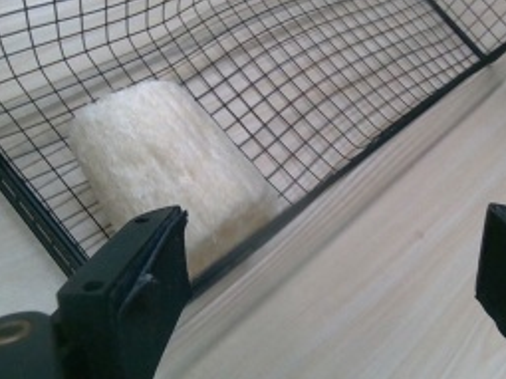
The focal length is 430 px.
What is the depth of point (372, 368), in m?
0.228
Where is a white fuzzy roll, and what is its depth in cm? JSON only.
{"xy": [161, 159], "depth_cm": 17.0}
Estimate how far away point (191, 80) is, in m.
0.263
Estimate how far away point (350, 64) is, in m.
0.315
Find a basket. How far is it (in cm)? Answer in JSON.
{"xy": [314, 52], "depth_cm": 30.9}
